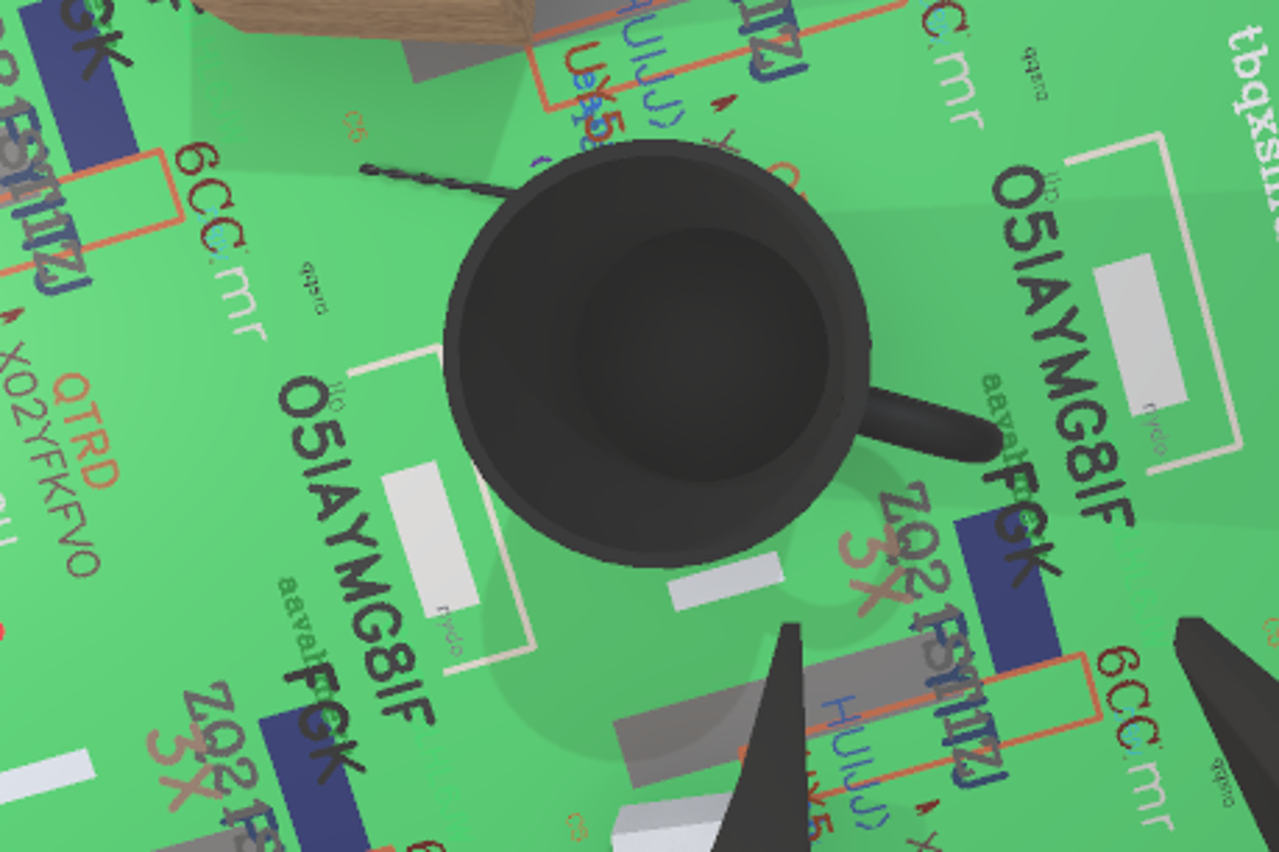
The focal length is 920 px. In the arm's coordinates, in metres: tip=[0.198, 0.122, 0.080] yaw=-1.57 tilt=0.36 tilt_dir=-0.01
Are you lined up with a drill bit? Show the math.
Drill bit: pixel (444, 182)
Where the gripper would land: (880, 487)
Error right in the picture ~ -0.124 m
Error up in the picture ~ 0.090 m
Picture right, in the arm's axes = (cos(yaw), sin(yaw)) = (cos(-1.57), sin(-1.57)) = (0.001, -1.000)
Picture up, in the arm's axes = (-sin(yaw), cos(yaw)) = (1.000, 0.001)
Move = error right * picture right + error up * picture up = -0.124 * (0.001, -1.000) + 0.090 * (1.000, 0.001) = (0.090, 0.124) m
Target = tip + move = (0.198, 0.122) + (0.090, 0.124) = (0.288, 0.246) m
Distance to move = sqrt(0.090**2 + 0.124**2) = 0.153 m
Lined up (within 0.02 m)? 0.153 >= 0.02, so no
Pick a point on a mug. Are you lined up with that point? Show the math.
Mug: pixel (670, 357)
Where the gripper would land: (880, 487)
Error right in the picture ~ -0.060 m
Error up in the picture ~ 0.039 m
Picture right, in the arm's axes = (cos(yaw), sin(yaw)) = (cos(-1.57), sin(-1.57)) = (0.001, -1.000)
Picture up, in the arm's axes = (-sin(yaw), cos(yaw)) = (1.000, 0.001)
Move = error right * picture right + error up * picture up = -0.060 * (0.001, -1.000) + 0.039 * (1.000, 0.001) = (0.039, 0.060) m
Target = tip + move = (0.198, 0.122) + (0.039, 0.060) = (0.237, 0.182) m
Distance to move = sqrt(0.039**2 + 0.060**2) = 0.072 m
Lined up (within 0.02 m)? 0.072 >= 0.02, so no
